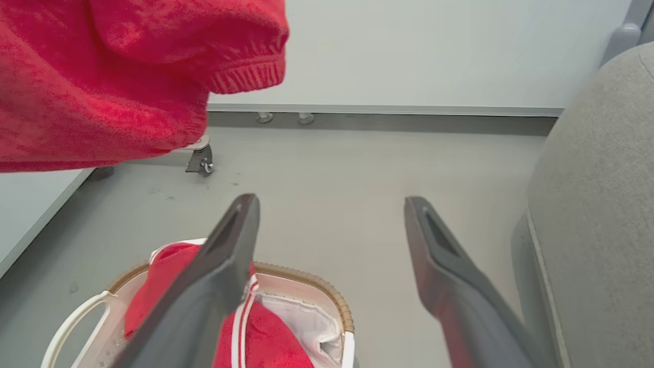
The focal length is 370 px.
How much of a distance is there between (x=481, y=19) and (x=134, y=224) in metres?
0.720

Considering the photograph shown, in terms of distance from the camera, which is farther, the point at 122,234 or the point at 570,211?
the point at 122,234

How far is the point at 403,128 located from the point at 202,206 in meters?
0.454

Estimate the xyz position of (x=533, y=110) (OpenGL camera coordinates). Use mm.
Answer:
(388, 138, -687)

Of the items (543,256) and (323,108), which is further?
(323,108)

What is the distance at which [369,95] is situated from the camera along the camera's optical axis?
727mm

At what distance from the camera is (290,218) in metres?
0.664

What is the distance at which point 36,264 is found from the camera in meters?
0.654

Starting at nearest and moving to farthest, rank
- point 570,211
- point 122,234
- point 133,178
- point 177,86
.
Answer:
1. point 177,86
2. point 570,211
3. point 122,234
4. point 133,178

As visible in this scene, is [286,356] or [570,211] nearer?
[570,211]

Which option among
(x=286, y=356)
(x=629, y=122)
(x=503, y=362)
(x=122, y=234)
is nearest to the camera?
(x=503, y=362)

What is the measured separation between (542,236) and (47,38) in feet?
1.565

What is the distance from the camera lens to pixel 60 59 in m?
0.144

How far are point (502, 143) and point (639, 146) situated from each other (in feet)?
1.529

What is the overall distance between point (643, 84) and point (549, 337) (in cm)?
32.7

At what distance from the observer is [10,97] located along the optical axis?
0.134 m

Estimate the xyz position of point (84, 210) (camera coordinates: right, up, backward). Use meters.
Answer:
(-0.503, -0.056, -0.739)

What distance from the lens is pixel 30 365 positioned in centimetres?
51.7

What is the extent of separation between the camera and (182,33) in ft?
0.502

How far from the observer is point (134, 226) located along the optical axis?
27.27 inches

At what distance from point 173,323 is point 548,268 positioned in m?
0.441

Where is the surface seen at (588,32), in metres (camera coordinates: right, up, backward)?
(0.415, 0.241, -0.571)

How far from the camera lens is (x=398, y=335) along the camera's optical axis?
49.9cm
